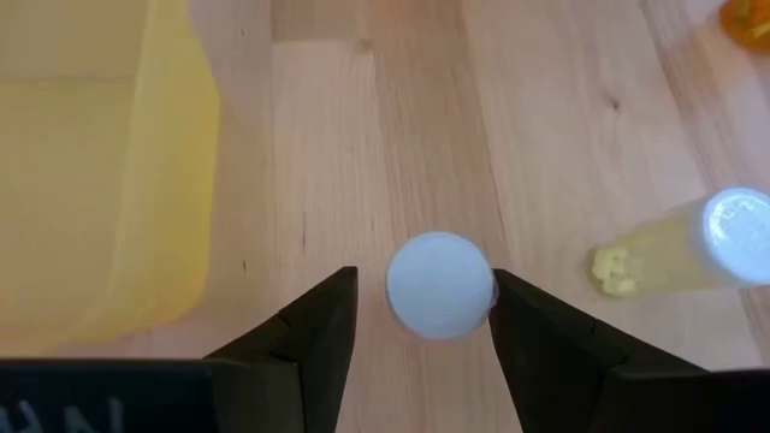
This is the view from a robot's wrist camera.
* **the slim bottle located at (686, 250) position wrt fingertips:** 3 in right / 0 in up / 0 in forward.
